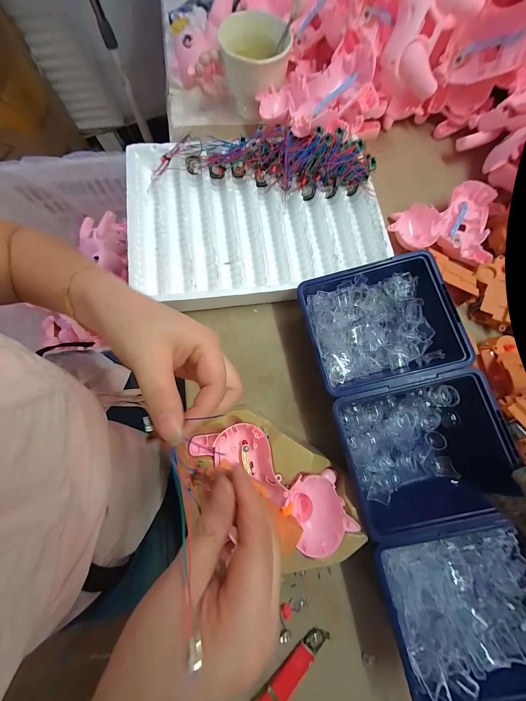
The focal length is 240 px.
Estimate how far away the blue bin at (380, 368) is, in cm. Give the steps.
Edge pixels: (312, 341), (453, 303)
Physical size ≈ 18.1 cm
Apparent size = √((453 − 312)² + (341 − 303)²) = 146 px
Distance = focal length × physical size / apparent size = 240 × 18.1 / 146 = 29.8 cm
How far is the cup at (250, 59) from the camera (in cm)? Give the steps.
Edge pixels: (240, 11), (258, 122)
Physical size ≈ 17.6 cm
Apparent size = √((258 − 240)² + (122 − 11)²) = 112 px
Distance = focal length × physical size / apparent size = 240 × 17.6 / 112 = 37.7 cm
